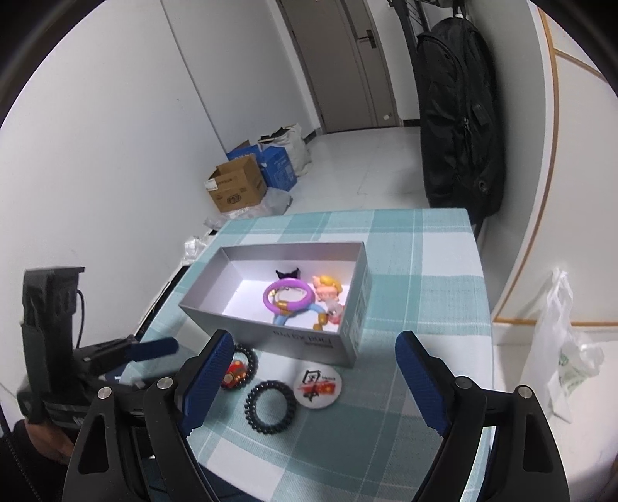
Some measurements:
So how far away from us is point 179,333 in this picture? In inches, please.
11.1 inches
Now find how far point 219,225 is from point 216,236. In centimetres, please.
84.2 centimetres
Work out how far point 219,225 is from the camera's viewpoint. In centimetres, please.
119.8 centimetres
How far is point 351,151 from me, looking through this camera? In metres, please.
1.755 metres
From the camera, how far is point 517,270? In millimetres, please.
319 millimetres
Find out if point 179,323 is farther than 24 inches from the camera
No
